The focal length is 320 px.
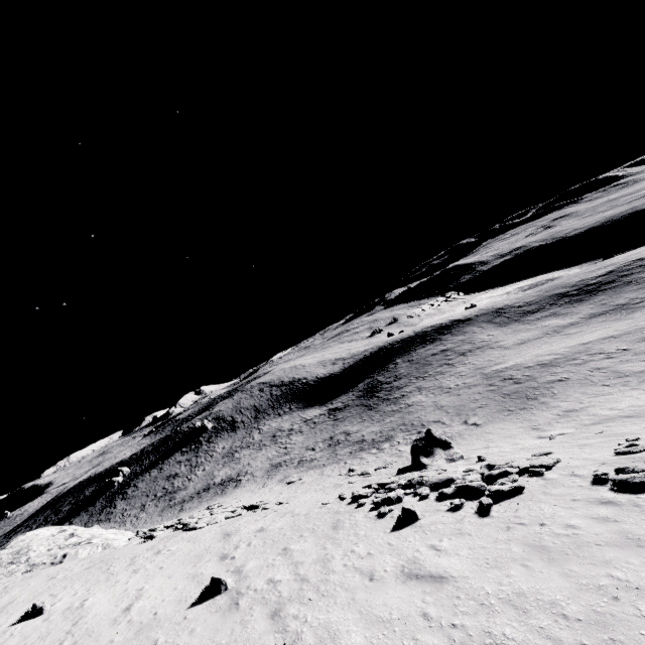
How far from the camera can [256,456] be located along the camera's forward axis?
196 feet

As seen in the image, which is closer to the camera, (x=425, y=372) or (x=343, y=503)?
(x=343, y=503)

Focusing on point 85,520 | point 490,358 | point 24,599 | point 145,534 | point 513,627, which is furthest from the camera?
point 85,520

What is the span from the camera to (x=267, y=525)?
16.2m

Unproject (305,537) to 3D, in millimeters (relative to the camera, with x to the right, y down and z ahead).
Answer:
(-656, 8486, 12719)

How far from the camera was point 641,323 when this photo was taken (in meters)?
33.1

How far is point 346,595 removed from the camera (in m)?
8.20

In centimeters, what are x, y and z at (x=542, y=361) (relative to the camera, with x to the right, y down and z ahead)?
(2294, 404, 3359)

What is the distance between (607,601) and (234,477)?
5603 cm

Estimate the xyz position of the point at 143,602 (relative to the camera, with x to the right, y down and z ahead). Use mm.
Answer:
(-6063, 9478, 10930)

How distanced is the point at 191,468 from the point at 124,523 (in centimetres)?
1509

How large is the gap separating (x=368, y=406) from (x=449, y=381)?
15.5 metres

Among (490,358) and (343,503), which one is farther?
(490,358)

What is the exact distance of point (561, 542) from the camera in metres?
7.86

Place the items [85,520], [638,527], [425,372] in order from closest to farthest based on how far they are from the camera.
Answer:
[638,527], [425,372], [85,520]

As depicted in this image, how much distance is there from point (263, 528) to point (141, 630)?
707 cm

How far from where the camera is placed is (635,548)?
6918mm

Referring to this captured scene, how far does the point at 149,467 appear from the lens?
78.1 metres

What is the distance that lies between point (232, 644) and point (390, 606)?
3823 millimetres

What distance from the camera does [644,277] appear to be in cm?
4797

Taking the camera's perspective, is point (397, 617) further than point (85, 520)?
No

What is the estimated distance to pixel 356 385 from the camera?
73.1 meters

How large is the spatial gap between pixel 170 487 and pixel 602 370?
72.3 meters
